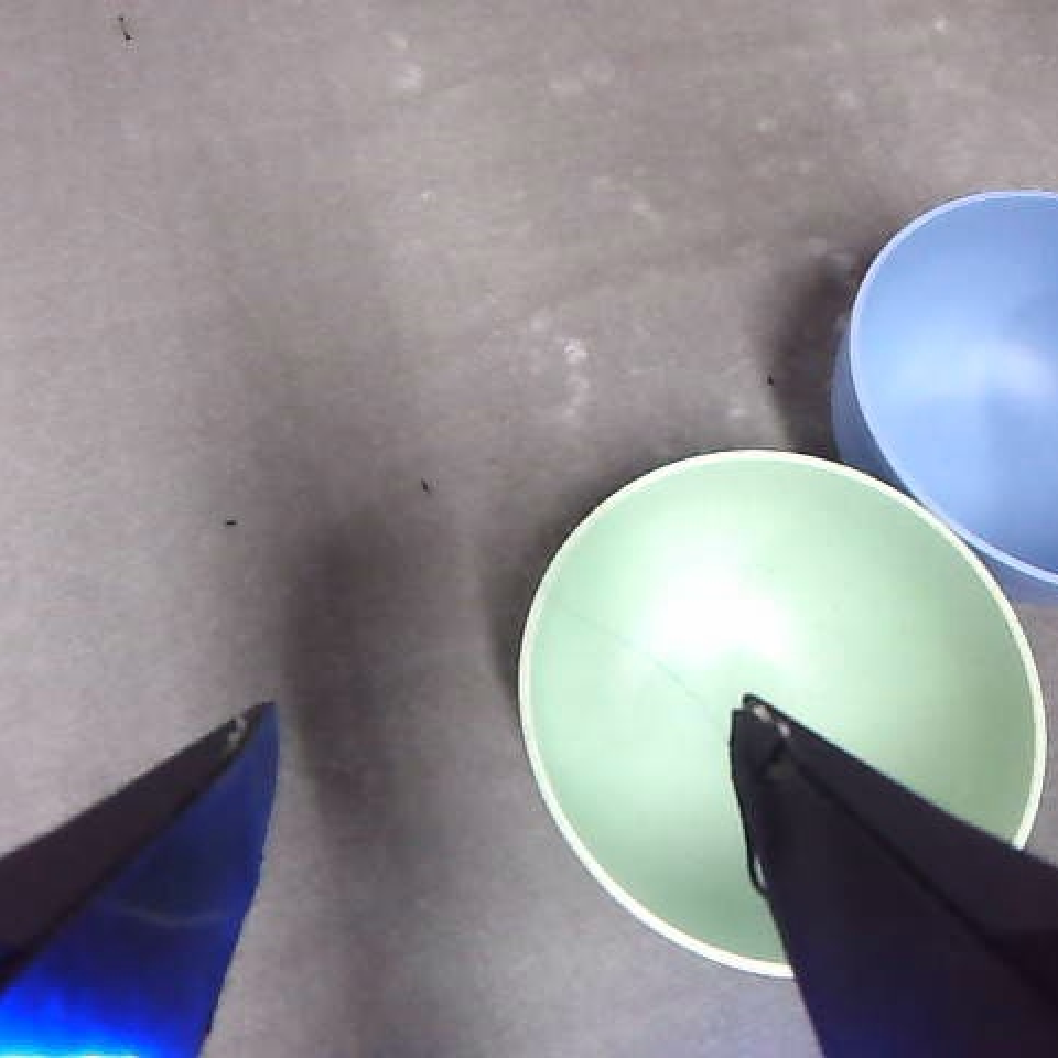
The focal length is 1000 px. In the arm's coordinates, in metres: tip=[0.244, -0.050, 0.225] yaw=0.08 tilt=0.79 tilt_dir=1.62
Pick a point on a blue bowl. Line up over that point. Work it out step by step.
Blue bowl: pixel (1032, 386)
Where the gripper would land: (492, 888)
Offset right in the picture ≈ 0.215 m
Offset up in the picture ≈ 0.188 m
Picture right, in the arm's axes = (cos(yaw), sin(yaw)) = (cos(0.08), sin(0.08)) = (0.997, 0.080)
Picture up, in the arm's axes = (-sin(yaw), cos(yaw)) = (-0.080, 0.997)
Move = offset right × picture right + offset up × picture up = 0.215 × (0.997, 0.080) + 0.188 × (-0.080, 0.997) = (0.199, 0.205) m
Goal = tip + move = (0.244, -0.050) + (0.199, 0.205) = (0.443, 0.155) m
Distance to move = √(0.199² + 0.205²) = 0.286 m
Already lined up (within 0.02 m)? 0.286 ≥ 0.02, so no
